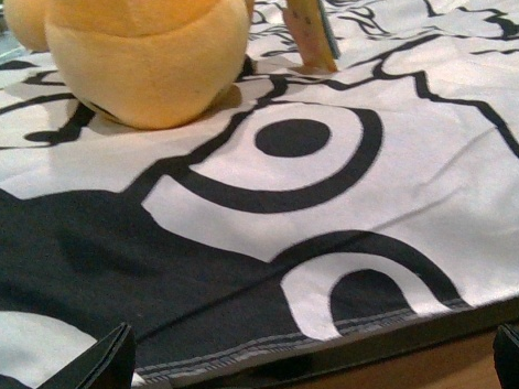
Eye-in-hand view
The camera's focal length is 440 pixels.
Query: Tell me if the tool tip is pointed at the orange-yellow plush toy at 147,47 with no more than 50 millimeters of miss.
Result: no
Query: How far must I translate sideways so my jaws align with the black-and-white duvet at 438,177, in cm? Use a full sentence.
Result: Centering the tool tip on the black-and-white duvet at 438,177 calls for a sideways translation of 5.9 centimeters to the right.
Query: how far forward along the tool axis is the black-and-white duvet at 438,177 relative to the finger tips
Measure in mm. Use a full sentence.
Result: The along-axis distance from the fingertips to the black-and-white duvet at 438,177 works out to 94 millimeters.
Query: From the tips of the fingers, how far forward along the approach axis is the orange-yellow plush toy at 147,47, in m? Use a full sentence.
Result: The fingertips would draw even with the orange-yellow plush toy at 147,47 after a forward move of 0.133 meters.
